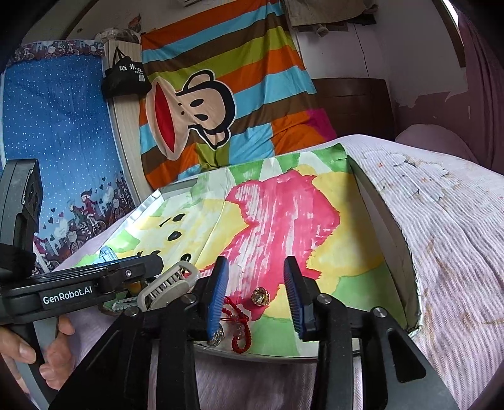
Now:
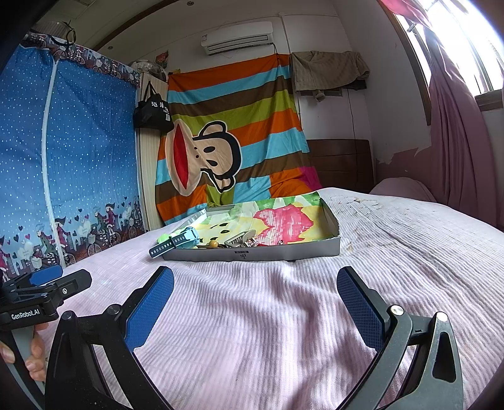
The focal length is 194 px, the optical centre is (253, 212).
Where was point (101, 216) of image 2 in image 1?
[78, 208]
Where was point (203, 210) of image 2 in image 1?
[158, 192]
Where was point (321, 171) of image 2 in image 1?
[332, 114]
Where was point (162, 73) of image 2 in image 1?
[133, 36]
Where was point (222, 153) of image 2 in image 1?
[212, 104]
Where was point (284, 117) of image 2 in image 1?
[282, 55]
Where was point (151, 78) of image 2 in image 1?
[119, 43]
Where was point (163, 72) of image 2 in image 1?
[135, 34]
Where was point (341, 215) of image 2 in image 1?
[392, 196]
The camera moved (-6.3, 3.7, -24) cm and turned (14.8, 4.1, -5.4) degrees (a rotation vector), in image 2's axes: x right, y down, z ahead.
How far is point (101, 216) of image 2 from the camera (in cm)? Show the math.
Match in image 1: (78, 208)
Lens distortion: too large to triangulate
Depth ≈ 82.6 cm
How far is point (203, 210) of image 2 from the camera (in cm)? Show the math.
Match in image 1: (158, 192)
Lens distortion: too large to triangulate
Depth ≈ 56.9 cm
